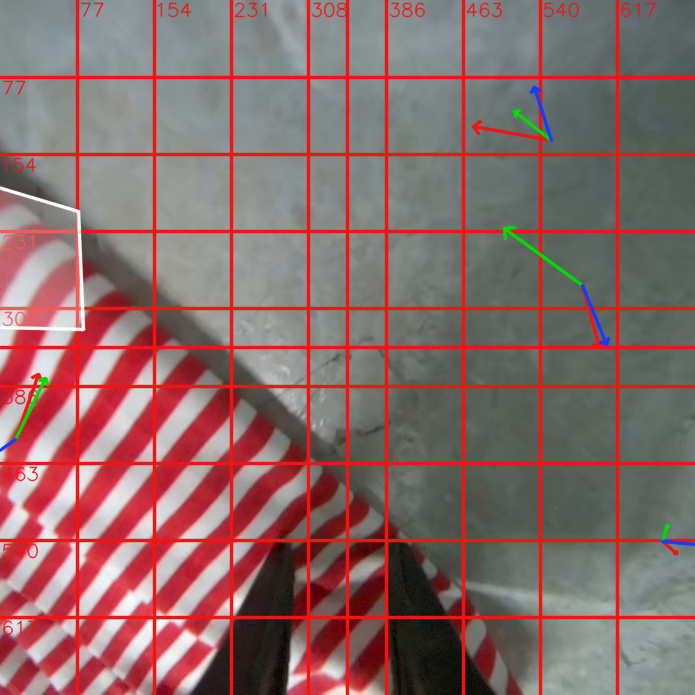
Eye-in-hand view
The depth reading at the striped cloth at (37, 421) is 9 centimeters.
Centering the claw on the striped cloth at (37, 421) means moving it 6 centimeters left and 3 centimeters up.
